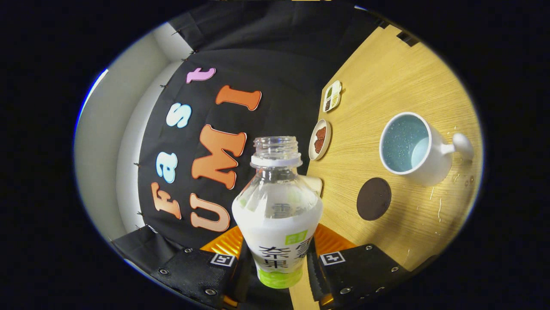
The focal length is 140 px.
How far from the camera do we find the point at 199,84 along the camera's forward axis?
0.772 m

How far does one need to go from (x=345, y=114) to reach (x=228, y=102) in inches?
26.61

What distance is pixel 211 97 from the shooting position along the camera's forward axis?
765mm

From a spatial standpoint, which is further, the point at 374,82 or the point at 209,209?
the point at 209,209

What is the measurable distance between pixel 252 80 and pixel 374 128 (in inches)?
32.27

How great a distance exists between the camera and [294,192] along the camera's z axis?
8.5cm

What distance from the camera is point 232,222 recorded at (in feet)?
2.480

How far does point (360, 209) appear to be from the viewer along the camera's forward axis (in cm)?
24.7

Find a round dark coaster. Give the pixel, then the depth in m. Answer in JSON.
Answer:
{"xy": [374, 199], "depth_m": 0.223}

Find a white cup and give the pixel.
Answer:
[414, 148]

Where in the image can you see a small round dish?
[320, 139]

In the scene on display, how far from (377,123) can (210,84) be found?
102.1cm

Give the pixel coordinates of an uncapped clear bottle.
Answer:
(277, 206)

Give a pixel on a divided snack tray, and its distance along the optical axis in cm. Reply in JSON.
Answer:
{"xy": [332, 96], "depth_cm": 56.8}

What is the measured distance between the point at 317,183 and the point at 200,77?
1.158 meters

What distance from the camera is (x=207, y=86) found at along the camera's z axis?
769 mm

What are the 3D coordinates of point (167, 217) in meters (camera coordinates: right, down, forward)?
(-0.849, 0.496, 0.738)

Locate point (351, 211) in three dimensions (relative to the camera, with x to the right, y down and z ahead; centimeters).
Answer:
(16.8, 13.4, 27.3)

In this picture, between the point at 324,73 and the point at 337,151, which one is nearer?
the point at 337,151

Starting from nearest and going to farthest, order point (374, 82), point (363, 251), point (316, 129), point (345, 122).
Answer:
point (363, 251)
point (374, 82)
point (345, 122)
point (316, 129)

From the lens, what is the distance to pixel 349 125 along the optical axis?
409 millimetres

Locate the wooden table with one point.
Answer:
(399, 73)

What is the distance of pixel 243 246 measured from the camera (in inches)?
3.57
